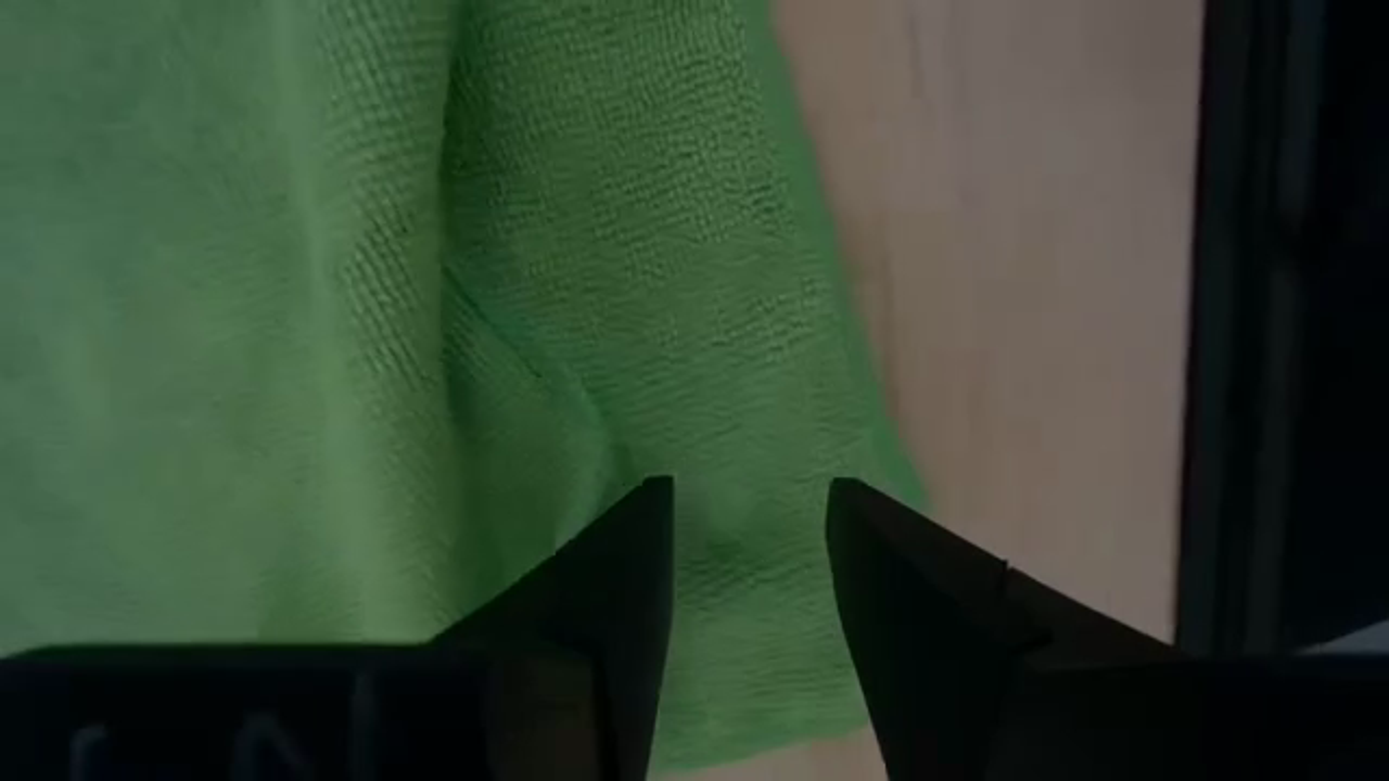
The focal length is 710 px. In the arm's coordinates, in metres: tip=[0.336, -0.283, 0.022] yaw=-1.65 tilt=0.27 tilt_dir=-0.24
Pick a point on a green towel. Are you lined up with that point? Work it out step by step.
Green towel: pixel (422, 285)
Spot straight below the gripper: (749, 488)
Offset right in the picture ≈ -0.054 m
Offset up in the picture ≈ 0.038 m
Picture right, in the arm's axes = (cos(yaw), sin(yaw)) = (cos(-1.65), sin(-1.65)) = (-0.079, -0.997)
Picture up, in the arm's axes = (-sin(yaw), cos(yaw)) = (0.997, -0.079)
Move = offset right * picture right + offset up * picture up = -0.054 * (-0.079, -0.997) + 0.038 * (0.997, -0.079) = (0.042, 0.051) m
Target = tip + move = (0.336, -0.283) + (0.042, 0.051) = (0.378, -0.232) m
Length of the move = sqrt(0.042^2 + 0.051^2) = 0.066 m
Lined up (within 0.02 m)? 0.066 >= 0.02, so no
